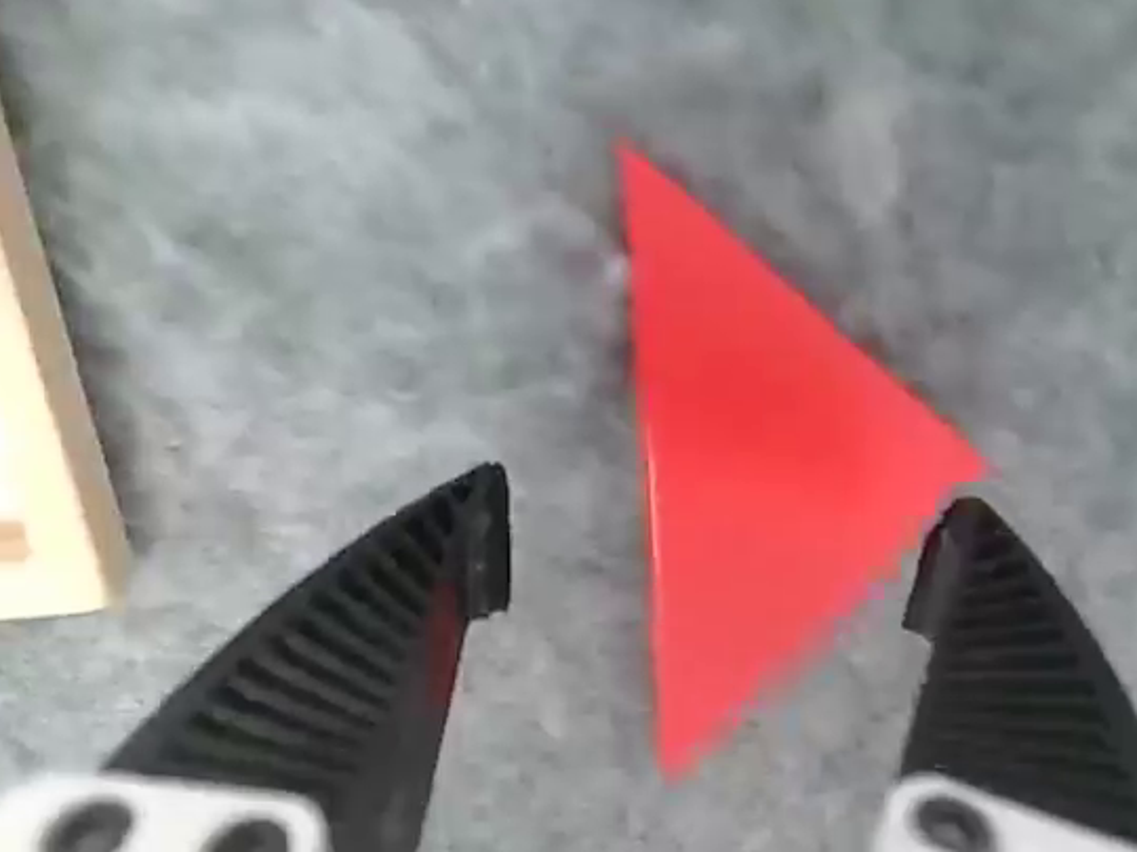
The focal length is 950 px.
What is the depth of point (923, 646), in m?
0.15
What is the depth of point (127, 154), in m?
0.13
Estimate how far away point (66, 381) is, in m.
0.14
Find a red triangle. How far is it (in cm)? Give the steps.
Position in the image: (801, 468)
Opposite edges: (645, 459), (960, 439)
Apparent size = √((960 − 645)² + (459 − 439)²) = 316 px
True size ≈ 4.7 cm
Distance = focal length × true size ÷ apparent size = 950 × 4.7 ÷ 316 = 14.1 cm
